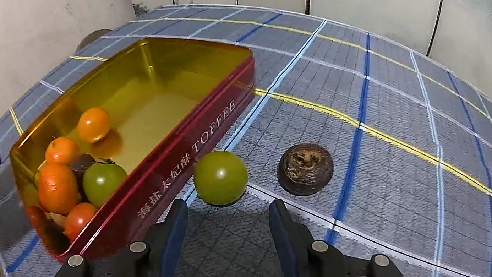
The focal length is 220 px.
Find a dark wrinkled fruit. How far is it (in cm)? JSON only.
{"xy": [305, 168], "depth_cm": 13.8}
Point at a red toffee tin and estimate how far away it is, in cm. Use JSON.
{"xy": [193, 135], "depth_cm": 15.2}
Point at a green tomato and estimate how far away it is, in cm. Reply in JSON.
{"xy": [103, 179], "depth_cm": 13.7}
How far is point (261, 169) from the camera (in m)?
0.167
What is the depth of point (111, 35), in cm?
48.2
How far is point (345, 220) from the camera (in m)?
0.131
